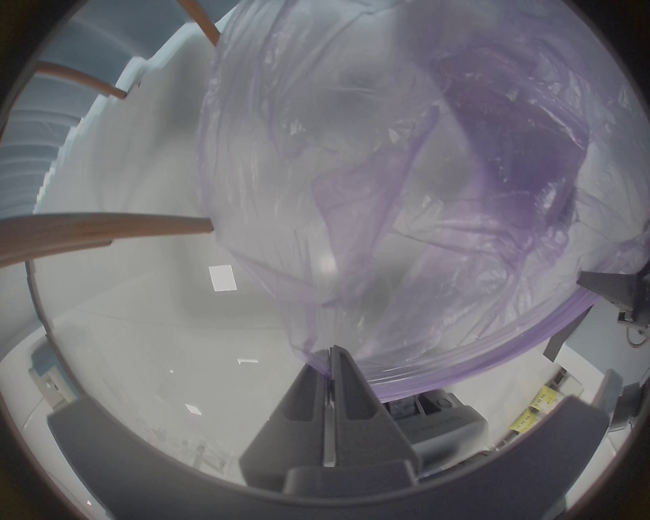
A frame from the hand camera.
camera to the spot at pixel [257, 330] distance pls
0.341 metres
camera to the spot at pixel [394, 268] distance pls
0.252 metres
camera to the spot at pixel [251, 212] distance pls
0.248 metres
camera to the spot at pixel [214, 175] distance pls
0.238 metres
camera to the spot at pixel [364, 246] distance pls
0.243 metres
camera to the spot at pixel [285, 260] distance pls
0.261 metres
